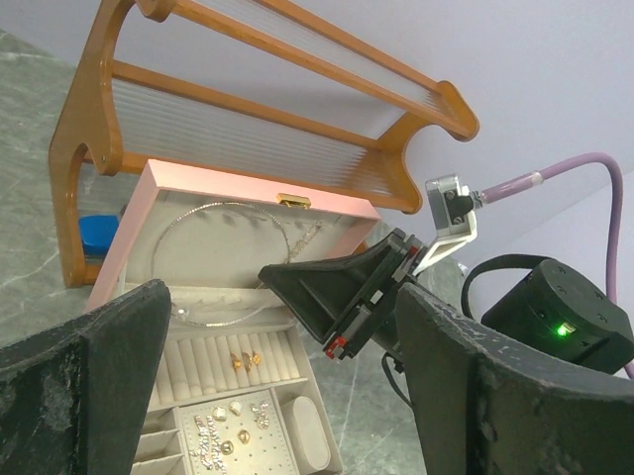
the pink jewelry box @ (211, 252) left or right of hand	left
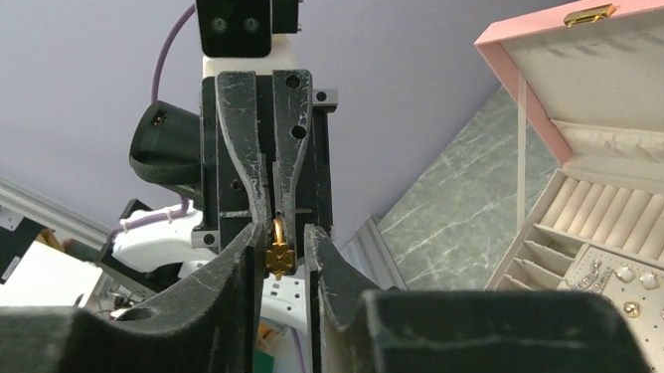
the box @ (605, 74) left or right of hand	right
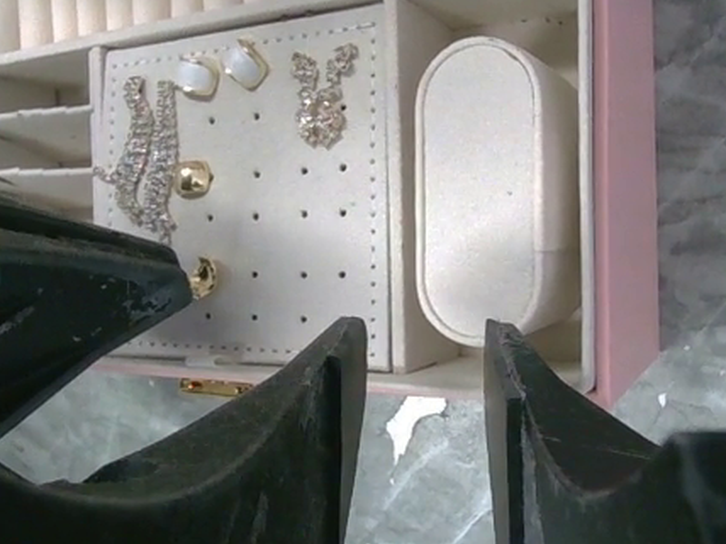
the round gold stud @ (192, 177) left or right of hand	left
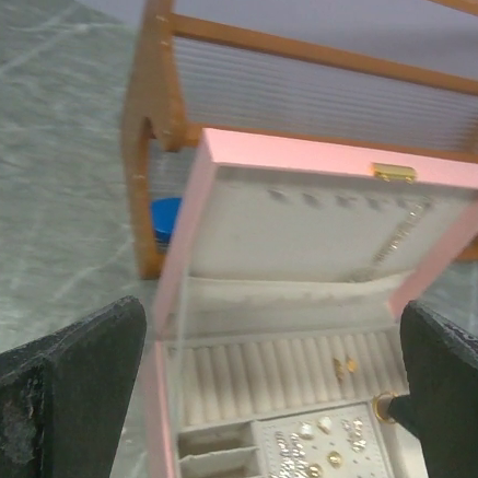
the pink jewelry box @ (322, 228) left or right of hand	right
